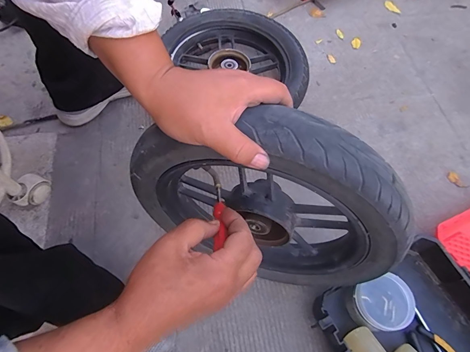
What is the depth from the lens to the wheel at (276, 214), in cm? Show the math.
Edges: (146, 129), (405, 255)
Real size across the line of sight ≈ 35.6 cm
Size in pixels = √((405 − 146)² + (255 − 129)²) = 288 px
Focal length ≈ 310 px
Depth = focal length × real size ÷ size in pixels = 310 × 35.6 ÷ 288 = 38.3 cm
